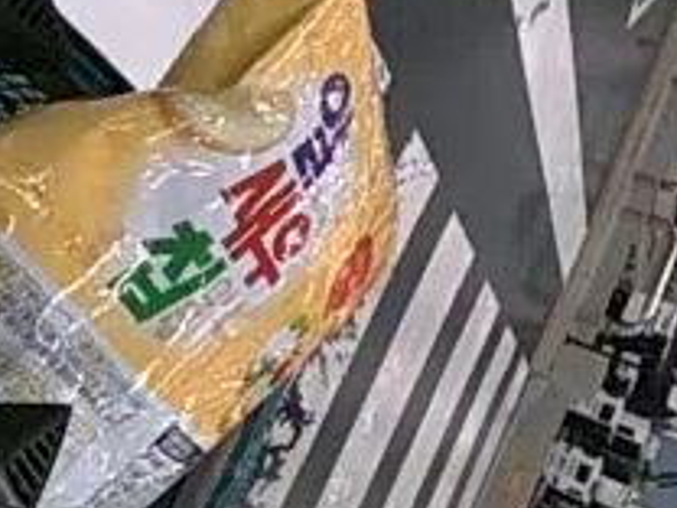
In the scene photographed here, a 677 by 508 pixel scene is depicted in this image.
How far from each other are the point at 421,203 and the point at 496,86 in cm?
72.8

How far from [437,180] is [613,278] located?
18.236 feet

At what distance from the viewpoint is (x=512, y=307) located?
4822mm

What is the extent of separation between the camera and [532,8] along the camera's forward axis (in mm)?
3249

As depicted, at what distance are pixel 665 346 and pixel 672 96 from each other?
297.9cm

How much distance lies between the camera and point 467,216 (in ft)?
11.120

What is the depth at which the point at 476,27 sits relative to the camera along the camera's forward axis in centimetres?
277.5

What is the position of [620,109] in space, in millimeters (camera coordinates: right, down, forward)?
(2297, -1190, 5799)

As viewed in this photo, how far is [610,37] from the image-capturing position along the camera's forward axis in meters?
4.780

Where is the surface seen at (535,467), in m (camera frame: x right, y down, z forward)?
(1.979, 2.145, 7.209)

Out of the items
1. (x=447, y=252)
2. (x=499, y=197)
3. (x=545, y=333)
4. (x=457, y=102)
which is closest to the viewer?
(x=457, y=102)

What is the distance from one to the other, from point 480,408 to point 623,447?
465.3 centimetres

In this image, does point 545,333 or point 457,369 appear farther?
point 545,333

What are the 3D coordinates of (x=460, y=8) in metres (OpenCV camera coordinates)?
(0.450, -0.911, 2.599)

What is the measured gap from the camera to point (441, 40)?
2542 millimetres

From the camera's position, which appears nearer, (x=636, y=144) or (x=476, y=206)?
(x=476, y=206)

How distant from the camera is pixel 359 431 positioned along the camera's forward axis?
3083 millimetres

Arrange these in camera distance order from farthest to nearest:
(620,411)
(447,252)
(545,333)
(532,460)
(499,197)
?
(620,411) → (532,460) → (545,333) → (499,197) → (447,252)

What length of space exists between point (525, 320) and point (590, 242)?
144.2cm

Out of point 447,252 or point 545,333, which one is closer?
point 447,252

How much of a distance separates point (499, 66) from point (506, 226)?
3.743ft

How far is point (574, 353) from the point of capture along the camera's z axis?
20.408 ft

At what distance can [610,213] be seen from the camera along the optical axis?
6332 millimetres
